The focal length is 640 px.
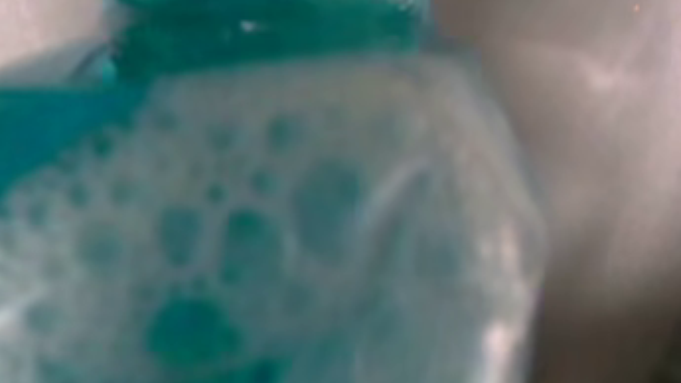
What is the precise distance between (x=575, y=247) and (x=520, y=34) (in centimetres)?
4.3

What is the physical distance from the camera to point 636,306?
0.135 meters

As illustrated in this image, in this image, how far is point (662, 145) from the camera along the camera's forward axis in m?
0.127

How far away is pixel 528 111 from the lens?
0.118 m

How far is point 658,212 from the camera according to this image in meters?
0.131

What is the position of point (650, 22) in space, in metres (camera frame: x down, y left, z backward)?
(-0.029, -0.052, -0.120)

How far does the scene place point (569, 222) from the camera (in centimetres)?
12.8

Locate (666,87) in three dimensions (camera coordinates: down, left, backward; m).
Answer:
(-0.018, -0.057, -0.124)

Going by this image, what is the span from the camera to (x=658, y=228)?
131 millimetres

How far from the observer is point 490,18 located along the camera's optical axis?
0.109m

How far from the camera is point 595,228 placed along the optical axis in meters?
0.130

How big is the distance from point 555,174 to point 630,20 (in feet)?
0.094

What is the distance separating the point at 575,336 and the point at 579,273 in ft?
0.046

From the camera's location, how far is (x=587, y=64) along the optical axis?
11.9cm

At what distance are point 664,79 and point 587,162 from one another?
0.75 inches

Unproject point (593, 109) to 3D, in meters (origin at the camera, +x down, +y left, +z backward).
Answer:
(-0.014, -0.044, -0.122)
